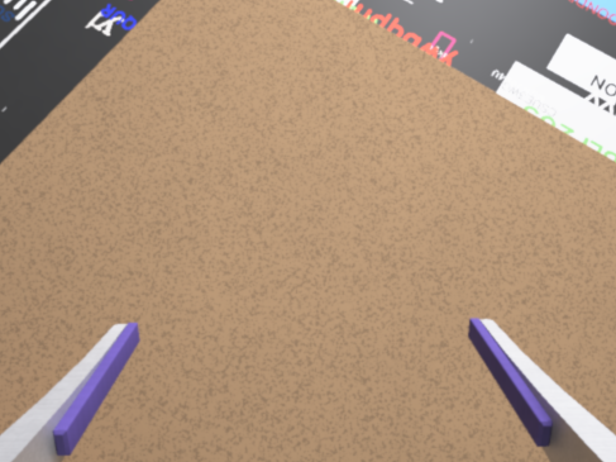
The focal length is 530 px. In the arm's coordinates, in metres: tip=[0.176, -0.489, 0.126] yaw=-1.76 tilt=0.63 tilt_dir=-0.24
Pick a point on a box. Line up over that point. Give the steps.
Box: at (289, 304)
Going straight down, the gripper lands at: (298, 356)
Gap right in the image ≈ -0.003 m
Gap up in the image ≈ 0.018 m
Image right, in the arm's axes = (cos(yaw), sin(yaw)) = (cos(-1.76), sin(-1.76)) = (-0.188, -0.982)
Image up, in the arm's axes = (-sin(yaw), cos(yaw)) = (0.982, -0.188)
Move = gap right * image right + gap up * image up = -0.003 * (-0.188, -0.982) + 0.018 * (0.982, -0.188) = (0.018, 0.000) m
Goal = tip + move = (0.176, -0.489) + (0.018, 0.000) = (0.194, -0.489) m
Distance to move = sqrt(0.018^2 + 0.000^2) = 0.018 m
Lined up already (within 0.02 m)? 0.018 < 0.02, so yes
